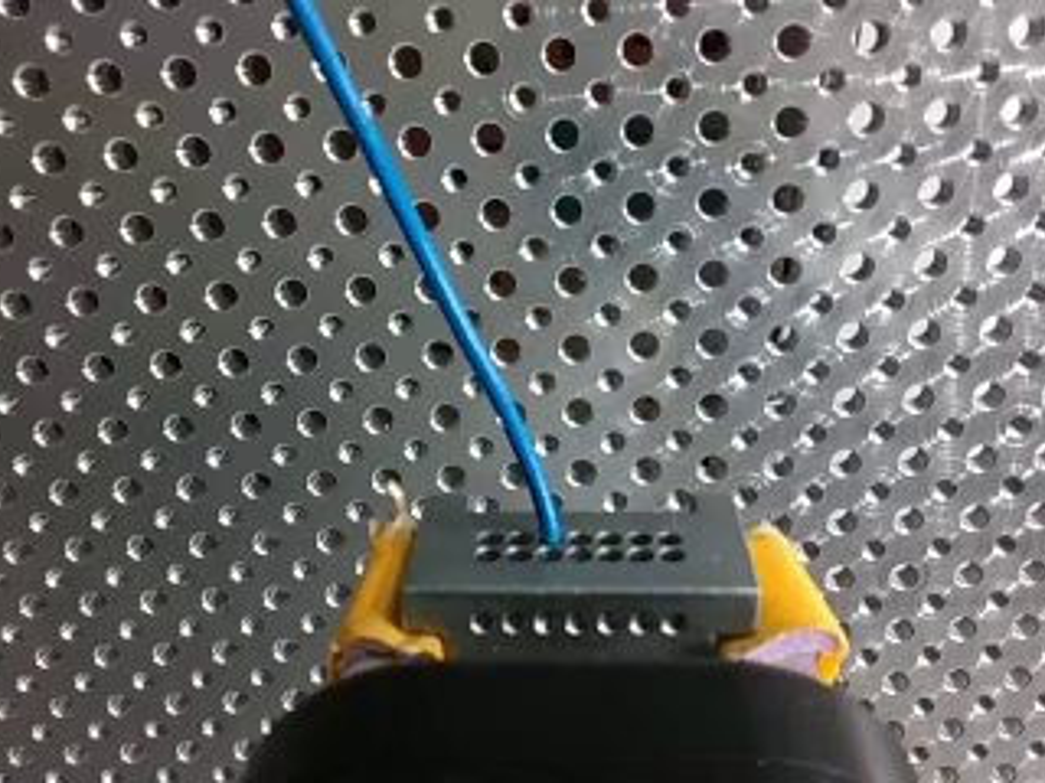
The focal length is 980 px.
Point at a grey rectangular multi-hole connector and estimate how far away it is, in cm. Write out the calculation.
Location: (631, 595)
Edges: (409, 577), (752, 577)
Apparent size = 752 - 409 = 343 px
Real size ≈ 4.1 cm
Distance from the camera = focal length * real size / apparent size = 980 * 4.1 / 343 = 11.7 cm
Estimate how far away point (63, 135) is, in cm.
26.8
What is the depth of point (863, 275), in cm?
27.9
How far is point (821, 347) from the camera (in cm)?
28.6
